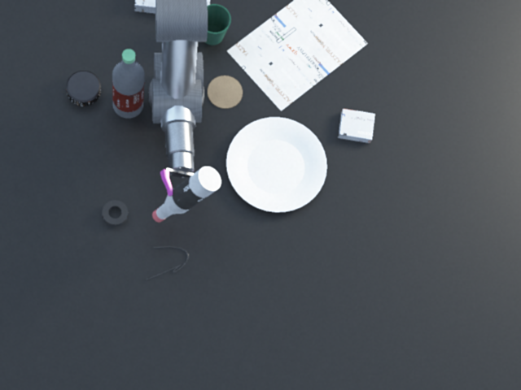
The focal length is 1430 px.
The bottle located at (128, 86) lies at roughly 3.4 m from the camera.
The spot at pixel (285, 235) lies at roughly 3.5 m from the camera.
The plate located at (276, 164) lies at roughly 3.6 m from the camera.
The spot at pixel (369, 136) lies at roughly 3.6 m from the camera.
The spot at pixel (232, 61) lies at roughly 3.6 m from the camera.
The spot at pixel (417, 231) lies at roughly 3.5 m from the camera.
The photo places the spot at pixel (269, 97) at a depth of 3.6 m.
